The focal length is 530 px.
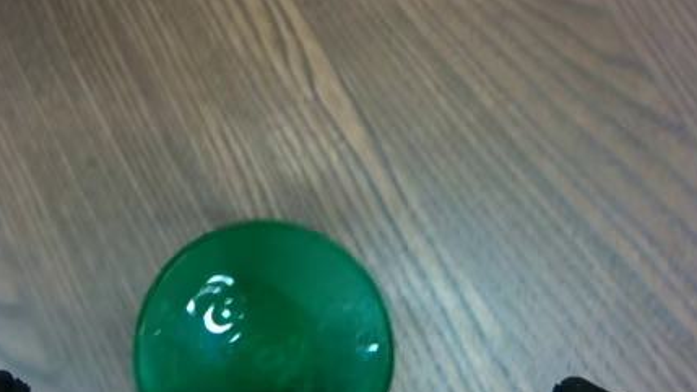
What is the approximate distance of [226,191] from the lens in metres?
0.219

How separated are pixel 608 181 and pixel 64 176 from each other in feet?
0.764

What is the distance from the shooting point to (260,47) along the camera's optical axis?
232mm

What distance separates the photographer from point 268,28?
0.234m

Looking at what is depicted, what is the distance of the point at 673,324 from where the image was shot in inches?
9.03

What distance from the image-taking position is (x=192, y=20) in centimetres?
23.1

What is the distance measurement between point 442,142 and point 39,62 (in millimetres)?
180

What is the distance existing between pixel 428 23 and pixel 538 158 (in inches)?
3.03

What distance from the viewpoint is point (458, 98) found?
0.779ft

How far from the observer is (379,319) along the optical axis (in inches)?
5.23

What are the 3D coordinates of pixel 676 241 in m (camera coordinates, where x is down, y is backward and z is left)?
(0.020, -0.236, -0.139)

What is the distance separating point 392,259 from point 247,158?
0.243 ft

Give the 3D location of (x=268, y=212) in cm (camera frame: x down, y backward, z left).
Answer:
(0.7, -21.9, 3.4)

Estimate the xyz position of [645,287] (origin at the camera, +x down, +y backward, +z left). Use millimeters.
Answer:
(38, -231, -124)

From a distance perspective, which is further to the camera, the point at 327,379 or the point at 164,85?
the point at 164,85

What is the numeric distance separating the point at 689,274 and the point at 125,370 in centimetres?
23.7

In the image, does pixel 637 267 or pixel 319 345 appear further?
pixel 637 267

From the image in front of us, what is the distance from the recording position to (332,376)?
0.424 feet

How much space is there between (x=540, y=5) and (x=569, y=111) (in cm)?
5.1

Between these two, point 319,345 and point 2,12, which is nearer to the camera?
point 319,345

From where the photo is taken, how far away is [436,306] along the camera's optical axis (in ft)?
0.721
